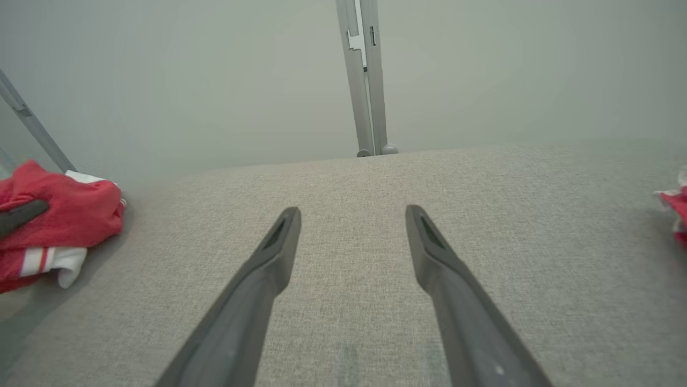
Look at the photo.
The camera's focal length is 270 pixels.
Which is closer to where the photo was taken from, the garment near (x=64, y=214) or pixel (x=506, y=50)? The garment near (x=64, y=214).
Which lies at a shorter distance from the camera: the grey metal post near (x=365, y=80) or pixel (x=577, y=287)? Pixel (x=577, y=287).
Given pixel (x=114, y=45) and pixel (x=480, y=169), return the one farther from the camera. Pixel (x=114, y=45).
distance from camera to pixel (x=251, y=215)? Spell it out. Two hundred eighty-five millimetres.
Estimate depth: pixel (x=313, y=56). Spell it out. Five hundred sixty-five millimetres.
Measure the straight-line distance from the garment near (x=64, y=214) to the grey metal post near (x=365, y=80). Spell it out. Five hundred thirty-nine millimetres.
